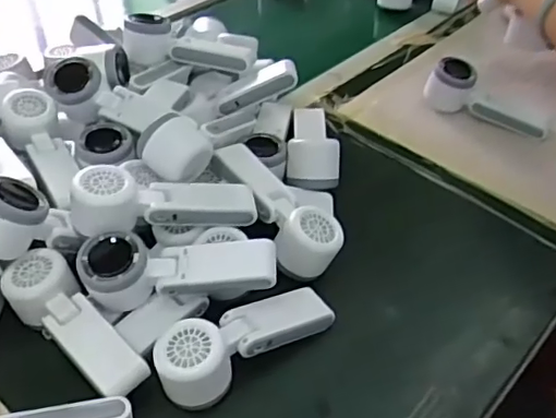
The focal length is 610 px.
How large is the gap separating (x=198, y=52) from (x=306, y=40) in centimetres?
52.1

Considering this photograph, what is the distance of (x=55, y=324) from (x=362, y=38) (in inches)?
33.14

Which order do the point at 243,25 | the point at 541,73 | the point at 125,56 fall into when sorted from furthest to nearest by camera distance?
the point at 243,25, the point at 541,73, the point at 125,56

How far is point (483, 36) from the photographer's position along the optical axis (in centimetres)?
91.1

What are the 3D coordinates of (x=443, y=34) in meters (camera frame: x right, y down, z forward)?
(0.265, -0.280, 0.979)

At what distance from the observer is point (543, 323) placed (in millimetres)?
576

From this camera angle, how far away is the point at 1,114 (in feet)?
2.119

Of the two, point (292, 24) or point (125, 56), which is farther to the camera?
point (292, 24)

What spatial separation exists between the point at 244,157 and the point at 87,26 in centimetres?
32.2

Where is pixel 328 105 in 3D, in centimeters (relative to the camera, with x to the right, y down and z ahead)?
(6.9, -14.1, 83.1)

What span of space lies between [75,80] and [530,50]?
23.94 inches

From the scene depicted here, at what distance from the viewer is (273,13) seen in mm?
1223

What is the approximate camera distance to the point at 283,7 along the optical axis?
121.3cm

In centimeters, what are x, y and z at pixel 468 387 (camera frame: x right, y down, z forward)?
(16.5, 15.5, 52.9)

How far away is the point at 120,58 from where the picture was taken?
28.50 inches

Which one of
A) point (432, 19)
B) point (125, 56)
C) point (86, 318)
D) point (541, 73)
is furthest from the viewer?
point (432, 19)

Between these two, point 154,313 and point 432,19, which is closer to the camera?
point 154,313

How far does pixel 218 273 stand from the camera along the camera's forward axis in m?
0.520

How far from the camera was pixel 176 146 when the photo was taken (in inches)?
22.84

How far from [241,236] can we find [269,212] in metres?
0.047

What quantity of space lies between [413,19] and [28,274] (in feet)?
2.535

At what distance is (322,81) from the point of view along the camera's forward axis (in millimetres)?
856

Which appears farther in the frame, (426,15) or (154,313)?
(426,15)
